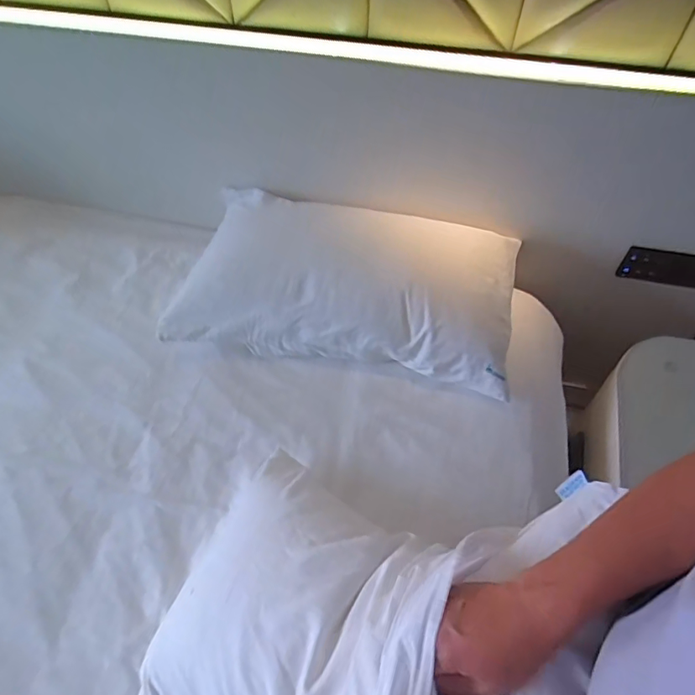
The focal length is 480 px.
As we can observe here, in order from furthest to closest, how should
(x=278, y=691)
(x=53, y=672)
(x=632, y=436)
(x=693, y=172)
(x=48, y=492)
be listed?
(x=632, y=436) > (x=693, y=172) > (x=48, y=492) > (x=53, y=672) > (x=278, y=691)

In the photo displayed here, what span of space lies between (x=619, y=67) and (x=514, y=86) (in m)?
0.231

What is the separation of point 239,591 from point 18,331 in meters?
0.876

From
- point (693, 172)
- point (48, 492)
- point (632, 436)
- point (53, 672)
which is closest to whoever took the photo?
point (53, 672)

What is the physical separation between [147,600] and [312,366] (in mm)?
519

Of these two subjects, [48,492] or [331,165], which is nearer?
[48,492]

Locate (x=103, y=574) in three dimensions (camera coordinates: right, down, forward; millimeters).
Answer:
(-412, 383, 814)

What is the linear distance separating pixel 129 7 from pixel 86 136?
350 millimetres

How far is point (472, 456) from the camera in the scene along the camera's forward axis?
93.6 centimetres

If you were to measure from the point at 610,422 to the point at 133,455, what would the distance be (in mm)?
1091

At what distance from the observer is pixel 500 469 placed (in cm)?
92.0

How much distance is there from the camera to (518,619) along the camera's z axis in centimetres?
40.1

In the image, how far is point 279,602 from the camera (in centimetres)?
59.0

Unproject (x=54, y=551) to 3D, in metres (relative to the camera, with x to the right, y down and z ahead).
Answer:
(-0.507, 0.354, 0.836)

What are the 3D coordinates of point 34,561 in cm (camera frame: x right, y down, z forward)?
(-53.7, 36.7, 82.8)

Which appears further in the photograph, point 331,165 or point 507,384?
point 331,165

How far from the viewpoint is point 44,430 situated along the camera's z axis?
96.5 centimetres

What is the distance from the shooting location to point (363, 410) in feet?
3.214

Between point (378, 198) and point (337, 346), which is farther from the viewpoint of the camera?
point (378, 198)

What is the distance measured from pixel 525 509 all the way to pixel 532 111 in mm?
756

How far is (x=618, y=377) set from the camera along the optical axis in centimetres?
113.5

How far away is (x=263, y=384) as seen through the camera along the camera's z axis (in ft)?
3.338

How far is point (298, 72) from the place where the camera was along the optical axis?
1.038 meters
